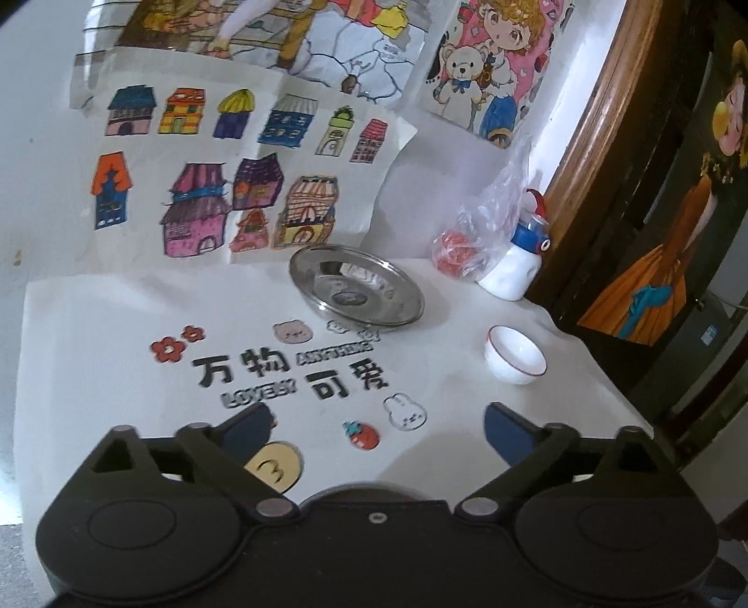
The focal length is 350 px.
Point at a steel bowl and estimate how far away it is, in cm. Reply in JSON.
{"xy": [346, 284], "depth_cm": 42.9}
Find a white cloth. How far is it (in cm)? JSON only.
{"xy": [89, 374], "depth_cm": 20.4}
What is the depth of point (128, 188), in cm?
25.8
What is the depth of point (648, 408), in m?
1.42
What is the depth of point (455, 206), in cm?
56.9
